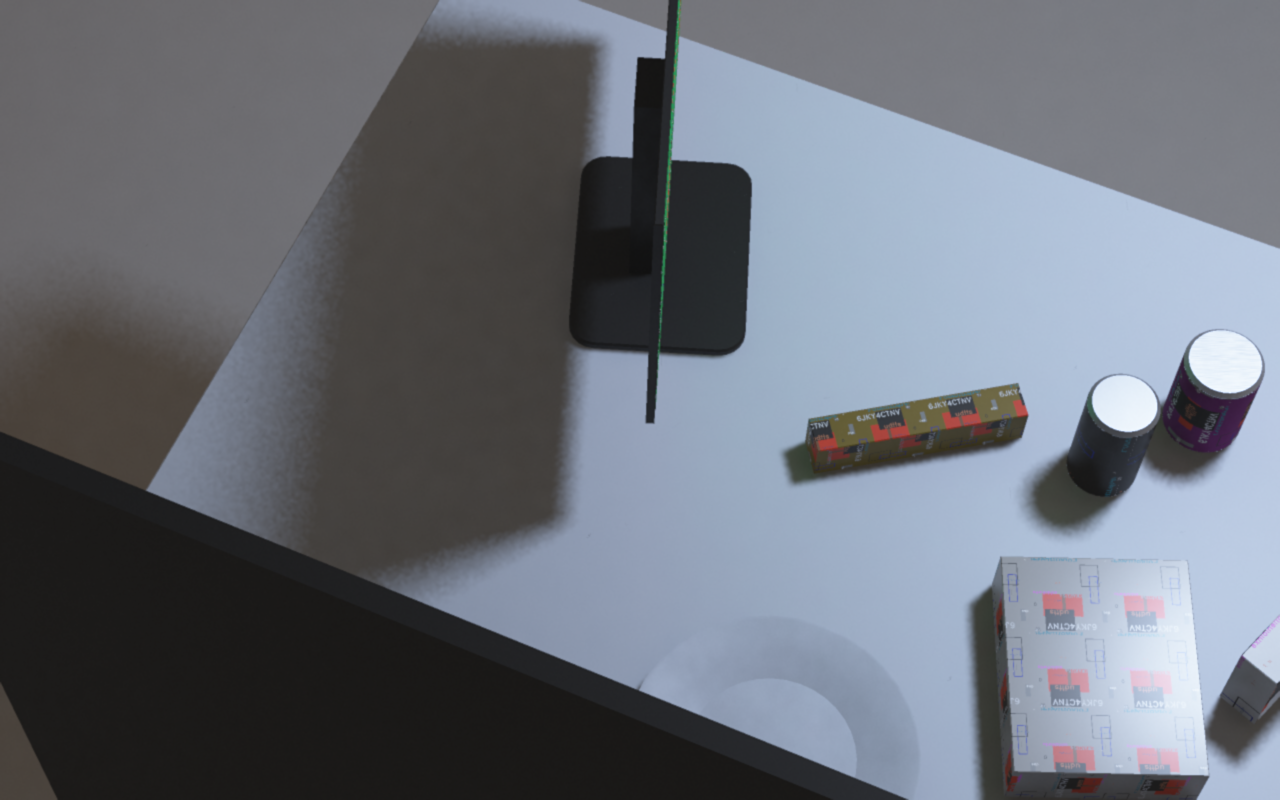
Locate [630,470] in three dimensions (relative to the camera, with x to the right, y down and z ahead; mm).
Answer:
(-9, 66, 2409)

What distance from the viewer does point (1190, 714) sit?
7.330 feet

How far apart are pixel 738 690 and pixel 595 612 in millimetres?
149

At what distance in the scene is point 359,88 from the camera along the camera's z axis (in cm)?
364.4

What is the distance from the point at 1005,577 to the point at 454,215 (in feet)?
2.164

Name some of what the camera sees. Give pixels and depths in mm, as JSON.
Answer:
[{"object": "box", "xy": [1098, 679], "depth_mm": 2249}, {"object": "monitor", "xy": [692, 240], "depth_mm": 2526}]

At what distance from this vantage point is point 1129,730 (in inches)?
87.63

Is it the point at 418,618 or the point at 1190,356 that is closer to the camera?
the point at 418,618

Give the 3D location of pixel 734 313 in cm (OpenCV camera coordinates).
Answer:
(9.1, -8.3, 248.5)

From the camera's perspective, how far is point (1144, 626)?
7.464ft

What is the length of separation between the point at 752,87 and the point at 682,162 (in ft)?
0.408

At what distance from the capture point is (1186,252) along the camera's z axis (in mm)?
2542

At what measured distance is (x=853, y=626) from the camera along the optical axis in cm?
233.4

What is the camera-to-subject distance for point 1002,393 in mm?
2407

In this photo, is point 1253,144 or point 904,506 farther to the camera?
point 1253,144

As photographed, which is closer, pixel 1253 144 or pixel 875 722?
pixel 875 722

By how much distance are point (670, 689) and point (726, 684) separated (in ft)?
0.169

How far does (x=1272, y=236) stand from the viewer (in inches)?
139.70
